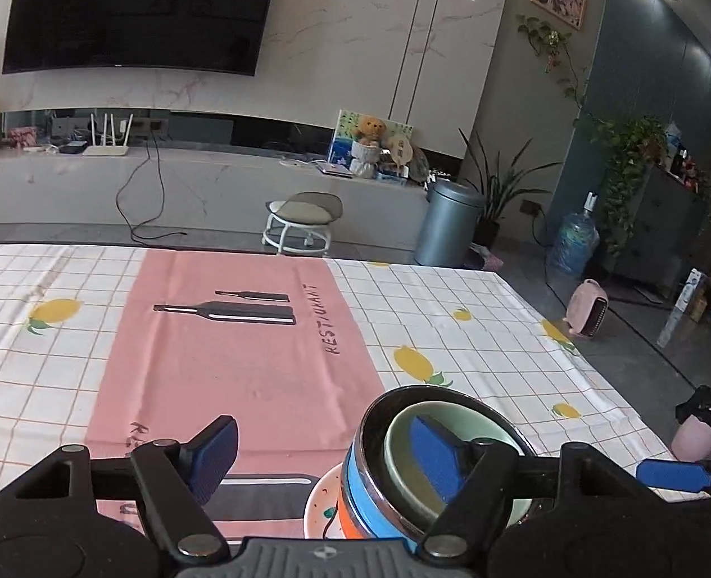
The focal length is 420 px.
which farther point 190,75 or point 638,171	point 638,171
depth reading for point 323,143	2.01 meters
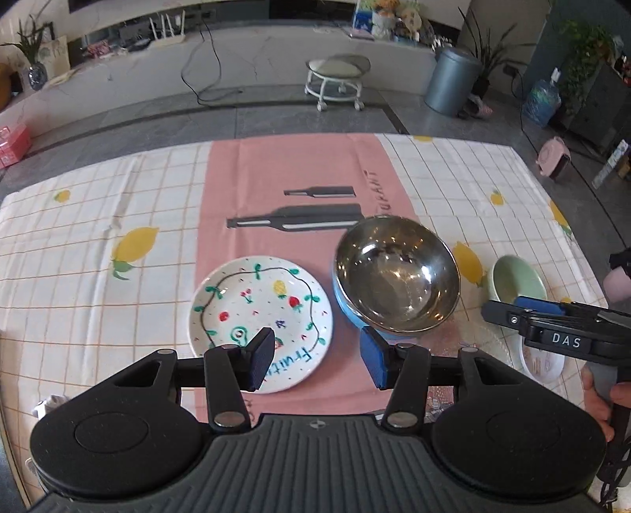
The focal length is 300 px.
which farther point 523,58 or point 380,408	point 523,58
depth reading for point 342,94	1.31 meters
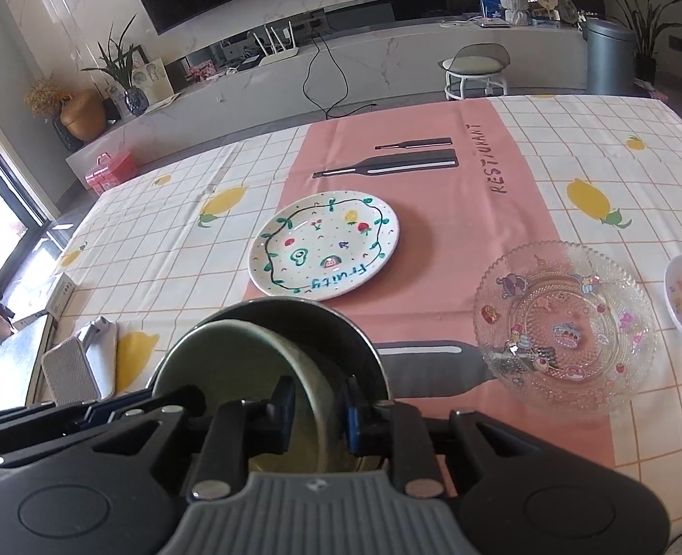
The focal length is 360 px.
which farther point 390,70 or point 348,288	point 390,70
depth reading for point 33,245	1.87 meters
